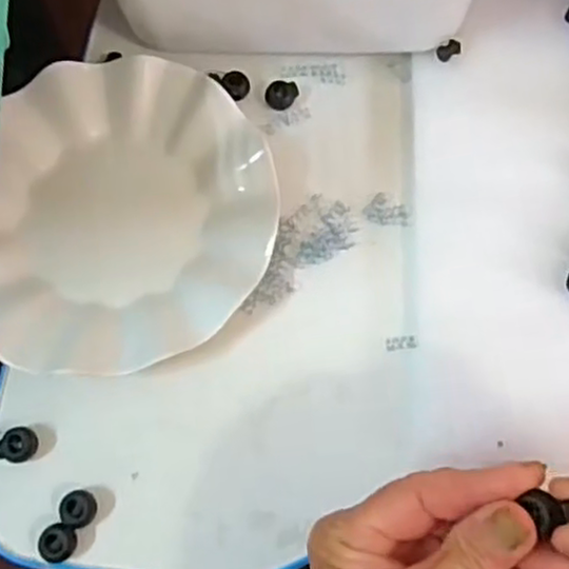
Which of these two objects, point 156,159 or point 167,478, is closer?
point 167,478

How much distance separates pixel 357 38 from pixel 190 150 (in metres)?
0.125

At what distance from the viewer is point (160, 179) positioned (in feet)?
1.416

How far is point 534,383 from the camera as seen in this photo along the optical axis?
390 mm

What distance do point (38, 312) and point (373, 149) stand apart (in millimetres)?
213

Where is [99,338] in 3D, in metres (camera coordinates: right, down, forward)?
(-0.097, 0.028, 0.388)

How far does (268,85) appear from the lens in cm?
44.2

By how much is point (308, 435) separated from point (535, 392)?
12.3 centimetres

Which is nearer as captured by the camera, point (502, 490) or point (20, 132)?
point (502, 490)

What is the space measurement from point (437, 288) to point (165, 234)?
15.7cm

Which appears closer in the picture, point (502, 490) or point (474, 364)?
point (502, 490)

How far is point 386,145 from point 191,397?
18.7 cm

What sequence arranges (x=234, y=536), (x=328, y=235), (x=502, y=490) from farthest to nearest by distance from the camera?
1. (x=328, y=235)
2. (x=234, y=536)
3. (x=502, y=490)

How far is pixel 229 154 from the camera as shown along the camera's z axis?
16.49 inches

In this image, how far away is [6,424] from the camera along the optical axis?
38.5 centimetres

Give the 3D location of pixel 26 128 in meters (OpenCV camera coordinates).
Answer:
(-0.150, -0.091, 0.425)

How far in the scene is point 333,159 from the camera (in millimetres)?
435

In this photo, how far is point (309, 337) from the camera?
15.77 inches

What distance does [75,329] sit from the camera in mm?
393

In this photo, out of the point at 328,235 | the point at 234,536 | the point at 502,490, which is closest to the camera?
the point at 502,490

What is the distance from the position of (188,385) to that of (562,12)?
1.066 ft

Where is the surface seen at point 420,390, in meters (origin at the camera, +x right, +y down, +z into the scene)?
(0.073, 0.057, 0.394)

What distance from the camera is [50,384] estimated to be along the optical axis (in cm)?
38.8
